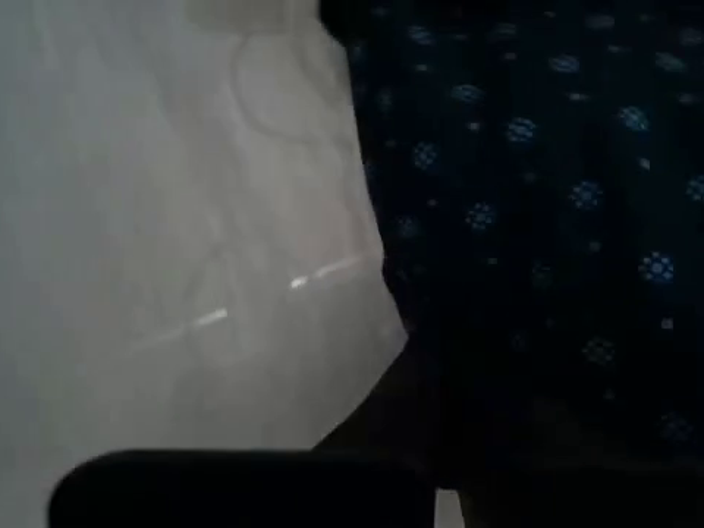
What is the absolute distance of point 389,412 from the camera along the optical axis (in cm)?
6.6

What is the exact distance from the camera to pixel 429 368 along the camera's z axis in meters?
0.082

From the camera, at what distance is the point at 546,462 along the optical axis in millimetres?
51

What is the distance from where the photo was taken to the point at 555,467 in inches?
1.90

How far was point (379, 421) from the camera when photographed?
0.208 ft
